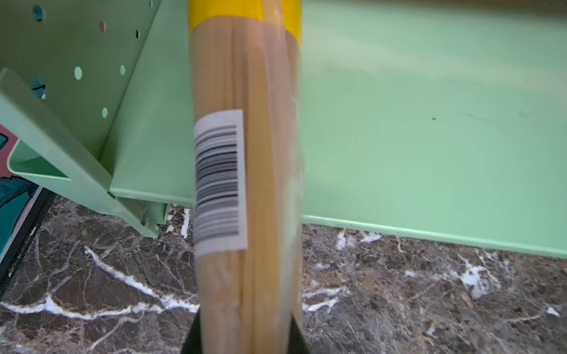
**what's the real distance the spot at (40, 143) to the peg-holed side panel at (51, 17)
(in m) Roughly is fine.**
About 0.05 meters.

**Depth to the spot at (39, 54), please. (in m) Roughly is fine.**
About 0.09 meters.

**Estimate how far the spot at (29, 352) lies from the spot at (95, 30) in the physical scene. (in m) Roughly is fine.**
About 0.24 meters.

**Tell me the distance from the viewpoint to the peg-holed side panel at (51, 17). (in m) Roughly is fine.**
About 0.09 meters.

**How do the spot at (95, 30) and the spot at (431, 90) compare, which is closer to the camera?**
The spot at (95, 30).

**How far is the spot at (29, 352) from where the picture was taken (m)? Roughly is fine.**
About 0.20 meters.

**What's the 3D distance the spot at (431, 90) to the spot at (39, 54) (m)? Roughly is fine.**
About 0.21 meters.

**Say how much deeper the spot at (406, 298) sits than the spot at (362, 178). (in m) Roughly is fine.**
About 0.11 meters.

